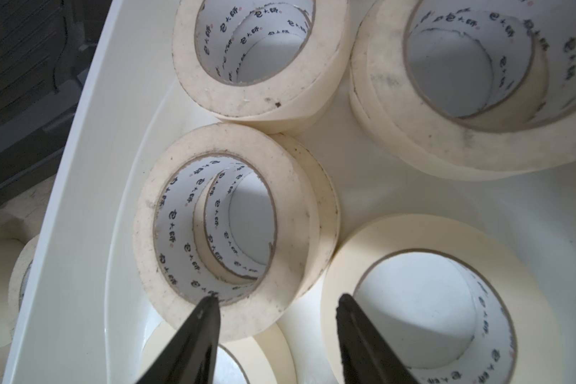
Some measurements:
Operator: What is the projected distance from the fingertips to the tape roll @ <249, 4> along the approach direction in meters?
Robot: 0.153 m
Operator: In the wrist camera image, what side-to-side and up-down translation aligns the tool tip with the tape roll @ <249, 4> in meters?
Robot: left by 0.021 m, then up by 0.113 m
